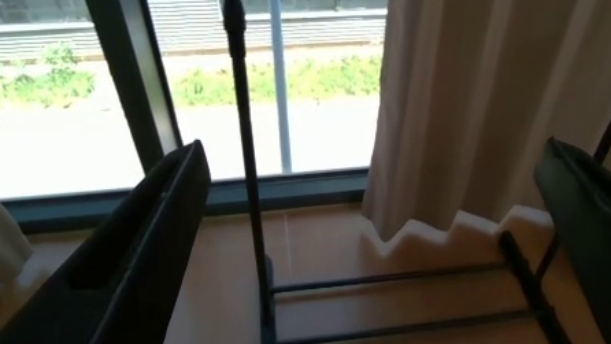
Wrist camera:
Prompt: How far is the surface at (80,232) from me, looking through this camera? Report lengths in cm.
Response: 147.1 cm

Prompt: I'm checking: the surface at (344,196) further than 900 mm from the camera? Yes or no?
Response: yes

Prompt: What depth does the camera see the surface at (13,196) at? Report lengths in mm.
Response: 1528 mm

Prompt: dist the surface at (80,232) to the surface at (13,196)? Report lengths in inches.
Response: 10.5 in

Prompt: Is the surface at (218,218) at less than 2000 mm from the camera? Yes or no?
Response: yes

